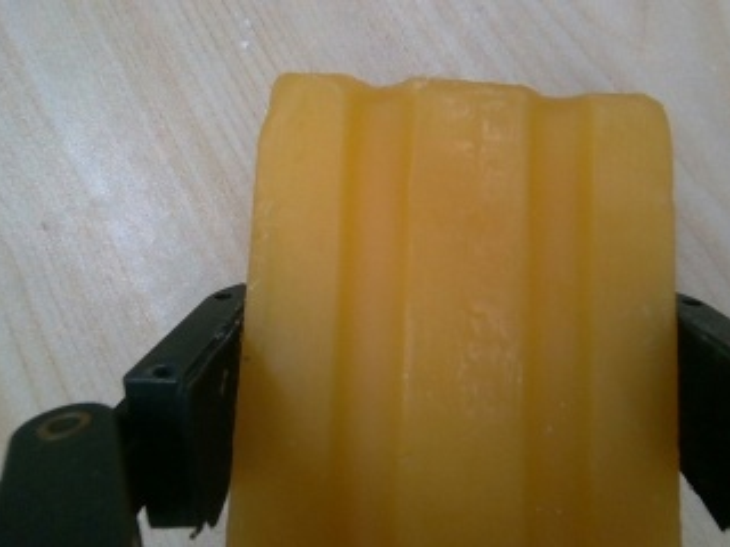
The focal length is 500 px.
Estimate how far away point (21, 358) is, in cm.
10.5
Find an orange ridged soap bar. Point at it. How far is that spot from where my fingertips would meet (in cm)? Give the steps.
Where the fingertips would meet: pixel (437, 302), depth ≈ 11.2 cm
Orange ridged soap bar: pixel (464, 229), depth ≈ 6.9 cm
Forward = object depth − fingertip depth = 6.9 − 11.2 = -4.3 cm
Right of the fingertips ≈ 0.0 cm
Down from the fingertips ≈ -1.3 cm
Straight-line distance = √(forward² + right² + down²) = √((-4.3)² + 0.0² + (-1.3)²) = 4.5 cm
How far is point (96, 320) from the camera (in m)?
0.107
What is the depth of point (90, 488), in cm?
5.1
